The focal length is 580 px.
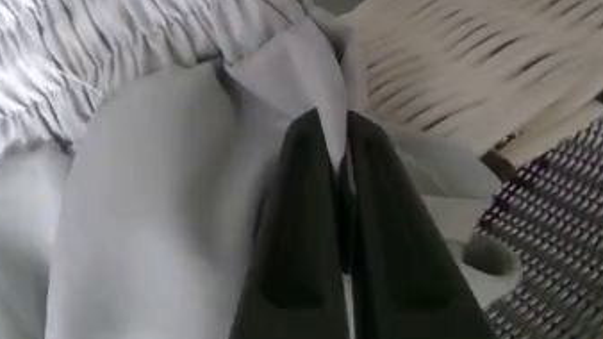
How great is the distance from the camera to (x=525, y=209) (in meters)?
0.538

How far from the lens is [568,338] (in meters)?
0.425

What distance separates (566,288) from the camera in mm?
458

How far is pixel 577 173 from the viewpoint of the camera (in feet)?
1.768

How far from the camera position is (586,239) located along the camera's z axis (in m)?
0.485
